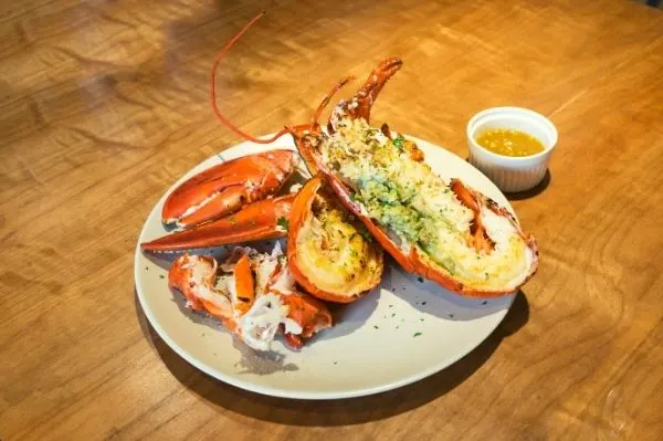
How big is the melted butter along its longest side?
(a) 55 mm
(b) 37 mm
(a) 55 mm
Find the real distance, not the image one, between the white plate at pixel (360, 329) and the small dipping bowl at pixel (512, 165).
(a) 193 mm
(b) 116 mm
(a) 193 mm
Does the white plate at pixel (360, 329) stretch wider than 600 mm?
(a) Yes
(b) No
(b) No
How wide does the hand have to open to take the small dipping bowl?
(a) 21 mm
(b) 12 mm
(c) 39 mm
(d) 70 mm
(d) 70 mm
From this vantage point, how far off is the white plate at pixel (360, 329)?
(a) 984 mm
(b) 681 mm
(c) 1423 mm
(b) 681 mm
